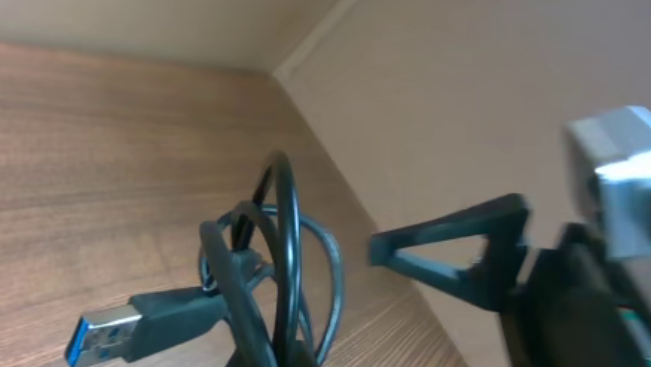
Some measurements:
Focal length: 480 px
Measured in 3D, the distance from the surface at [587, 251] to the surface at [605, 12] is 62.2 cm.
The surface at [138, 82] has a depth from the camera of 68.3 cm.
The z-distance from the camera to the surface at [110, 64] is 66.0 cm.
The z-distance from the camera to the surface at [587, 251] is 22.1 cm.
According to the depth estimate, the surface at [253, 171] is 75.2 cm from the camera.
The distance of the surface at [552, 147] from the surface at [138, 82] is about 62.6 cm.
